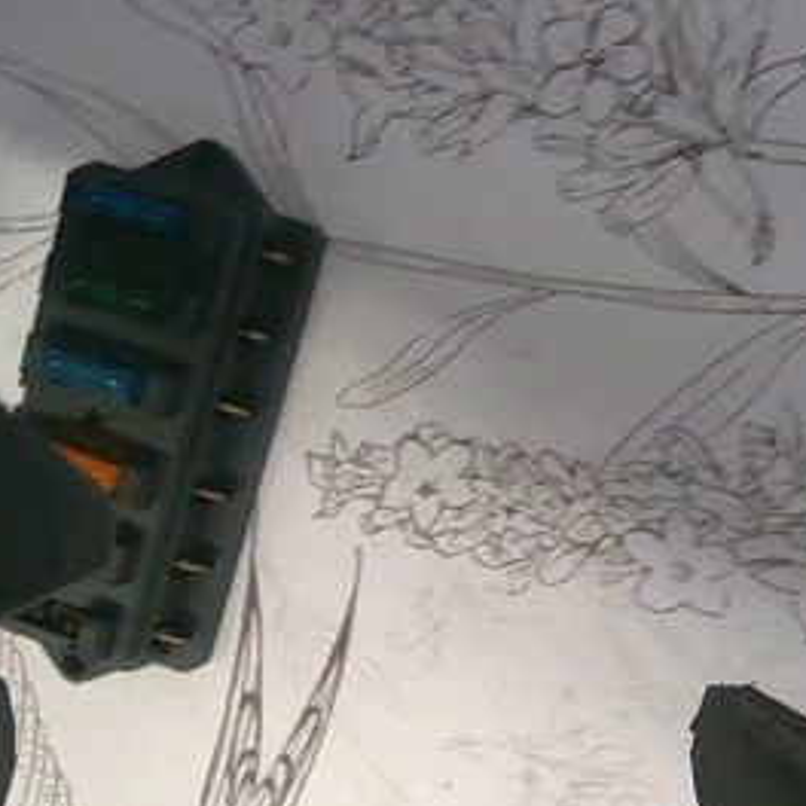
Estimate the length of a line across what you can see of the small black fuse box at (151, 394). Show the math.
True size ≈ 10.7 cm
Edge pixels: (83, 678), (212, 144)
Size in pixels = √((212 - 83)² + (678 - 144)²) = 549 px
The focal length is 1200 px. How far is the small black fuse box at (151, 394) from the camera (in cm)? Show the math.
Distance = focal length × true size / size in pixels = 1200 × 10.7 / 549 = 23.4 cm
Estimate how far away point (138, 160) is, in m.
0.25
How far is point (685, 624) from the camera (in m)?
0.23
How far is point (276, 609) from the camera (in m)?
0.25
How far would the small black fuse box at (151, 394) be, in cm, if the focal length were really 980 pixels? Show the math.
Distance = focal length × true size / size in pixels = 980 × 10.7 / 549 = 19.1 cm
